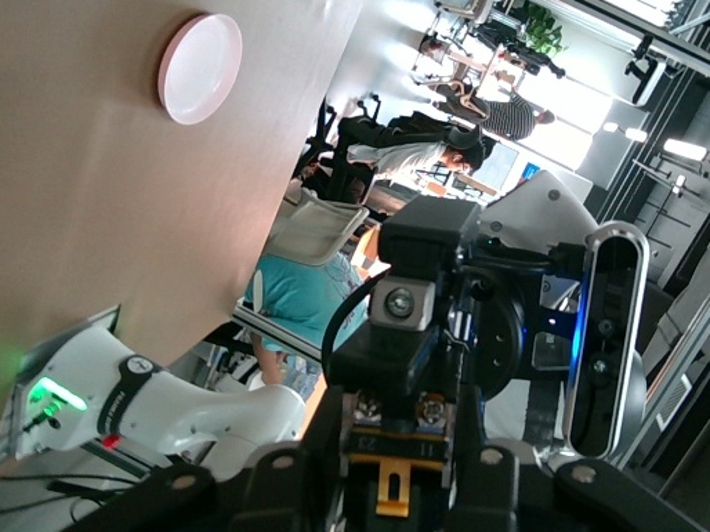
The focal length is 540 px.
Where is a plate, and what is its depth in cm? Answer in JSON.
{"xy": [202, 55], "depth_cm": 84.1}
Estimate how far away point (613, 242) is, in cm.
23.4
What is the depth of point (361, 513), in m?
0.126
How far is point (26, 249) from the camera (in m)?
0.694
